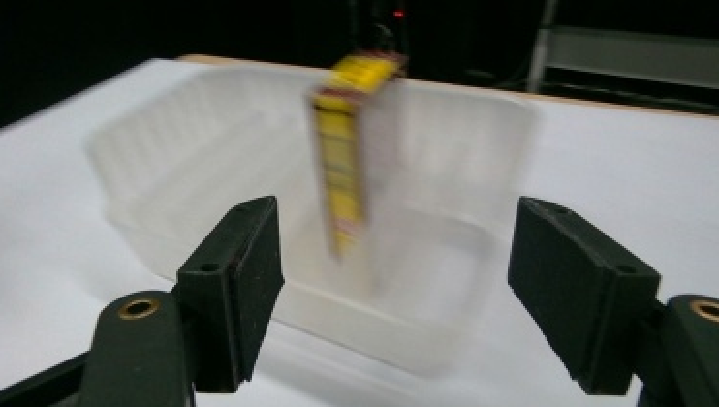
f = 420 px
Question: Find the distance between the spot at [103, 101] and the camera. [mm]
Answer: I'd estimate 512 mm.

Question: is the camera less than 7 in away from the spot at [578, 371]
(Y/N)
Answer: Y.

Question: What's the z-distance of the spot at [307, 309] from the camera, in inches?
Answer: Close to 8.1 in.

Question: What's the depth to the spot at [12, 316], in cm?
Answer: Its depth is about 26.0 cm.

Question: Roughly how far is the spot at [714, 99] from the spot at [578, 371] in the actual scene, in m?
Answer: That's roughly 2.162 m.

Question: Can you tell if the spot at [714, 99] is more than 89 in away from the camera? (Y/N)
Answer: N.

